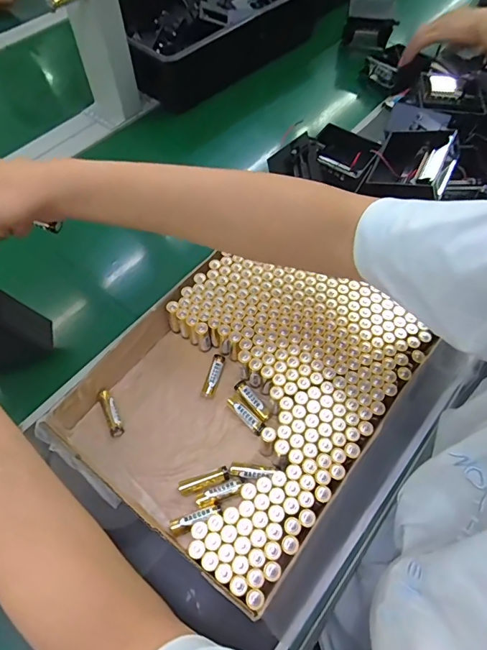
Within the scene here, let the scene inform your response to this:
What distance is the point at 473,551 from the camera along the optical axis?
26.4 cm

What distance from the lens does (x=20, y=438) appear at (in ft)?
1.14

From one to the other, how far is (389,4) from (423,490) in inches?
32.83

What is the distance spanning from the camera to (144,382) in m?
0.48

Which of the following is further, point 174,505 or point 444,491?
point 174,505

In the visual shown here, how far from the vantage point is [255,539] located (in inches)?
14.00

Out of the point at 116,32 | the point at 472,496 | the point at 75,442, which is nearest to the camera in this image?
the point at 472,496

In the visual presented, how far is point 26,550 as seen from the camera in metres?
0.29

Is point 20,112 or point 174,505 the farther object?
point 20,112

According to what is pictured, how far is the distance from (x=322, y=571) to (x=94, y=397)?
28.1 cm

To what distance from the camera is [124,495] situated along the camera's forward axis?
418 mm

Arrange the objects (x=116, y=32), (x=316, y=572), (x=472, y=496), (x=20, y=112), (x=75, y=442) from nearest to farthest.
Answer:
(x=472, y=496)
(x=316, y=572)
(x=75, y=442)
(x=116, y=32)
(x=20, y=112)

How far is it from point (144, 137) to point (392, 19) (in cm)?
51.2

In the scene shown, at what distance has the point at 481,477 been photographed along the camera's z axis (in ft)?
1.02

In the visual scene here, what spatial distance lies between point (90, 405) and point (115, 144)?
1.501 feet

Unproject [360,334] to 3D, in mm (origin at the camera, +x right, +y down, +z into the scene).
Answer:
(123, 10, 456)

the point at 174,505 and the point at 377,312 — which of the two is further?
the point at 377,312

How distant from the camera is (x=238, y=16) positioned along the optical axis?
0.84 meters

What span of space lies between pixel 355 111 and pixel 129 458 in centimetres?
74.7

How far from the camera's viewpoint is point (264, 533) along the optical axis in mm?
358

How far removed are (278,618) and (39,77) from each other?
5.369 ft

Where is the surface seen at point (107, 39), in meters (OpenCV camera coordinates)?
(-0.201, -0.422, 0.642)

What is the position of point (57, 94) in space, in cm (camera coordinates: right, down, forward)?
(-61.6, -76.1, 143.6)
